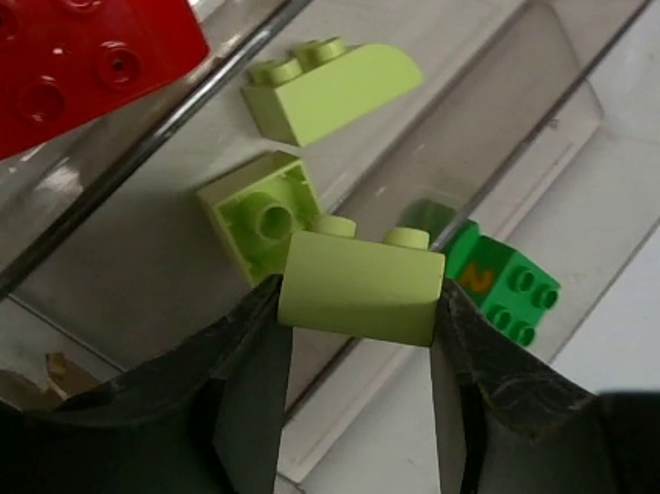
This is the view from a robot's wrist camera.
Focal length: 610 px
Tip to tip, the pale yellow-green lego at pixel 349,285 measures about 0.03 metres.
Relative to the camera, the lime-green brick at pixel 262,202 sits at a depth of 0.19 metres.
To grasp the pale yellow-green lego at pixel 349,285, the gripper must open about 0.02 metres.
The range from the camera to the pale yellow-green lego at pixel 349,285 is 0.13 metres.
